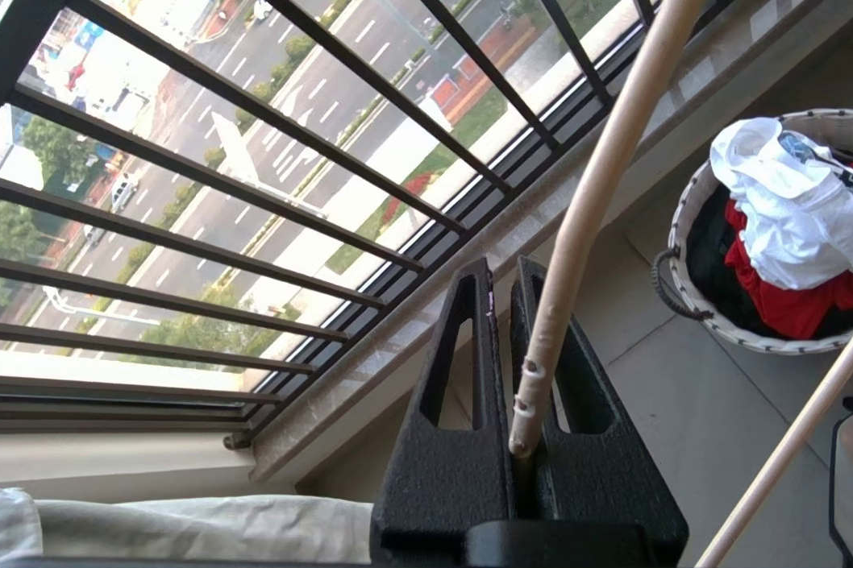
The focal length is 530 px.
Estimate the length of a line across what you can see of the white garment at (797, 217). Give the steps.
Real span ≈ 28.0 cm
Edge pixels: (724, 129), (842, 271)
Span in the image = √((842 − 724)² + (271 − 129)²) = 185 px
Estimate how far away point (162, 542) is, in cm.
64.1
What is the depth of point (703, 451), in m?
1.105
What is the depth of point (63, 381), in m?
0.976
